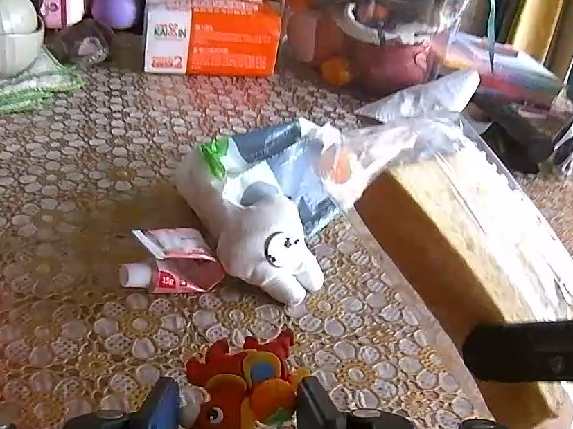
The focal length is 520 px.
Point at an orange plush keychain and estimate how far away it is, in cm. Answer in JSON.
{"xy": [251, 384], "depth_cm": 14.0}
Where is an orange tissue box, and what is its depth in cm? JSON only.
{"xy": [213, 37], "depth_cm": 46.1}
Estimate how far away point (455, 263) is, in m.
0.146
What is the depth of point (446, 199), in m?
0.155
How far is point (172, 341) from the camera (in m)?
0.246
